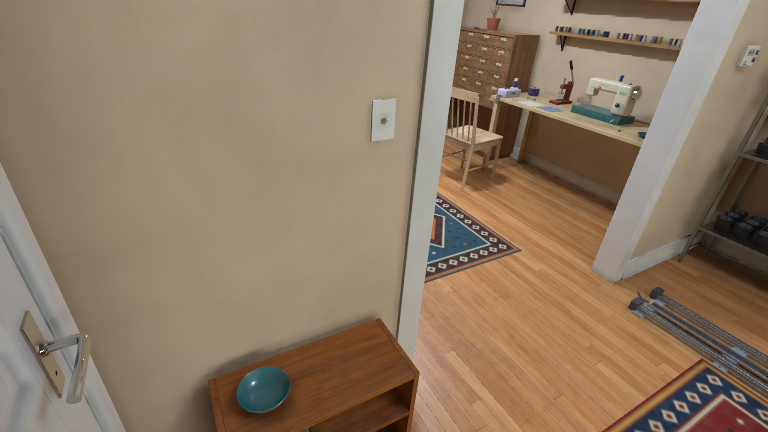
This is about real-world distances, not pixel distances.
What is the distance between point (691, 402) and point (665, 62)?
8.025 feet

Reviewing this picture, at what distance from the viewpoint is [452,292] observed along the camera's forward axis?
7.486 feet

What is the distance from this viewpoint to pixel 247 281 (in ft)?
3.638

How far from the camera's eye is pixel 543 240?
2853 millimetres

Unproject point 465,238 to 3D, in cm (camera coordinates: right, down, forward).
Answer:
(59.8, 16.5, 280.8)

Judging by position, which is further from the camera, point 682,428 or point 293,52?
point 682,428

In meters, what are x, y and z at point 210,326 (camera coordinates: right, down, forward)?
(-0.507, 0.323, 1.118)

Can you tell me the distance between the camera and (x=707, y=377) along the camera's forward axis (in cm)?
184.6

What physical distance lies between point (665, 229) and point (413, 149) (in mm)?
2229

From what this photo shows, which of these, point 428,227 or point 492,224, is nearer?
point 428,227

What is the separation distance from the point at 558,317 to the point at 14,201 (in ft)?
7.475

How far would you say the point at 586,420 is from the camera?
161.9 centimetres

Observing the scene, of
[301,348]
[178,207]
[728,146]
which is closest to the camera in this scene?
[178,207]

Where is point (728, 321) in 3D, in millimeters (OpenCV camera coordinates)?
(1983, 607, 2204)

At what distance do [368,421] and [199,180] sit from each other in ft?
3.076

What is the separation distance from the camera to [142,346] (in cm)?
103.9

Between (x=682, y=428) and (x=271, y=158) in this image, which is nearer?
(x=271, y=158)

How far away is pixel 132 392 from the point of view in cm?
109.1

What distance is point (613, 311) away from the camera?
2.221 meters

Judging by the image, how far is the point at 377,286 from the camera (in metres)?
1.393

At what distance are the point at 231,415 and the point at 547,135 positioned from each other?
381.7cm

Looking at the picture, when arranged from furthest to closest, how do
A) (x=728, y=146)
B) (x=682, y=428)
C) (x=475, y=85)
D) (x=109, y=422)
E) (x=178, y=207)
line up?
(x=475, y=85) → (x=728, y=146) → (x=682, y=428) → (x=178, y=207) → (x=109, y=422)

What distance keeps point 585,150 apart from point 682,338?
2042 millimetres
